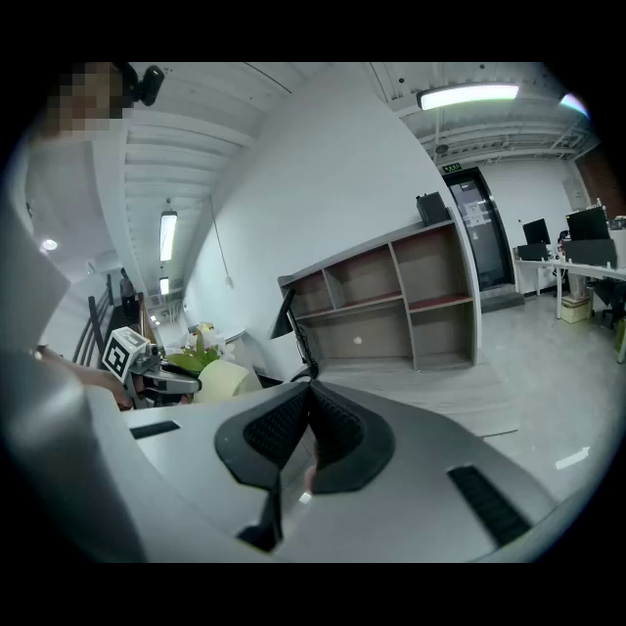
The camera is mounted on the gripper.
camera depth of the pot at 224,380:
0.2 meters.
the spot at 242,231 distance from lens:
1.2 meters.
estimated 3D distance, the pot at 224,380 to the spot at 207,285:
2.5 meters.
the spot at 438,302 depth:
0.5 meters.
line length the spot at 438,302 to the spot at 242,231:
1.6 meters.
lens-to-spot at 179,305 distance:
3.9 meters.
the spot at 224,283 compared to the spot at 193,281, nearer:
The spot at 224,283.
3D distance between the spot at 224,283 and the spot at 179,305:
4.0 meters.
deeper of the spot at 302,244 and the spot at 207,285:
The spot at 207,285.
